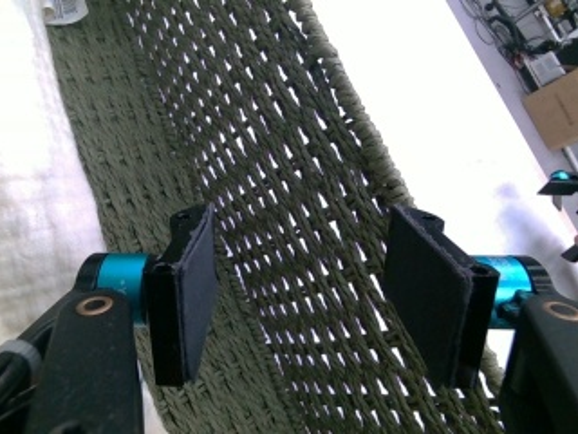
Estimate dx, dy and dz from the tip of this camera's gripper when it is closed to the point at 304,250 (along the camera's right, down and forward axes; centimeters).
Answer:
(0.4, 0.8, 6.1)

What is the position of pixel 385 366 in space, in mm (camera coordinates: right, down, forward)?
(38, 59, 159)

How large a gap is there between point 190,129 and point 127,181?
44 mm

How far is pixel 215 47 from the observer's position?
18.2 cm

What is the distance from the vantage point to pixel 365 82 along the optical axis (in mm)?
407

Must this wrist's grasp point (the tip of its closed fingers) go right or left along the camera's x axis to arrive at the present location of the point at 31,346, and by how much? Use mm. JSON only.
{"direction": "left", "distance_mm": 46}

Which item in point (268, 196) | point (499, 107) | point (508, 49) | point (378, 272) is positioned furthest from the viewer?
point (508, 49)

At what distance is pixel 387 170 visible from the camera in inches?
5.42

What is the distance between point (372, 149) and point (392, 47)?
403mm

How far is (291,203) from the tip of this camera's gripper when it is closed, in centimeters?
6.1

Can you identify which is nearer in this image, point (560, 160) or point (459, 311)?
point (459, 311)

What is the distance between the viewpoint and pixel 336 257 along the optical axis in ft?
0.534

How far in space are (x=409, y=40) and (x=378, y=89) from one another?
16.0 centimetres

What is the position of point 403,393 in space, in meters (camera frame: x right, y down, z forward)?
(0.045, 0.069, 0.156)

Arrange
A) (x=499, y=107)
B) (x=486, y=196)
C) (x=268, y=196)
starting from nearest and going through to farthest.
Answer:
(x=268, y=196)
(x=486, y=196)
(x=499, y=107)

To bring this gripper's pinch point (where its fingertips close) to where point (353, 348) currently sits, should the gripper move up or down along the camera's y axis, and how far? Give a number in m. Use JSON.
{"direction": "down", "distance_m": 0.050}

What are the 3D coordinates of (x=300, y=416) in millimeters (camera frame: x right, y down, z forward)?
(6, 106, 207)

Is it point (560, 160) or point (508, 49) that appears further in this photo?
point (508, 49)

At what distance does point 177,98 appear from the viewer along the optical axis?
0.700 ft

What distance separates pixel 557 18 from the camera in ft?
11.704

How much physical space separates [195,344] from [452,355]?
5.2cm

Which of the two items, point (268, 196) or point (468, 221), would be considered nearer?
point (268, 196)

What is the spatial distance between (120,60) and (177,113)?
0.161ft

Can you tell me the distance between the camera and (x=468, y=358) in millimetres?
77

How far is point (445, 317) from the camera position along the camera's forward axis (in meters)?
0.080

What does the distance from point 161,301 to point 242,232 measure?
0.128m

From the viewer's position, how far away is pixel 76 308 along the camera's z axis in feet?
0.212
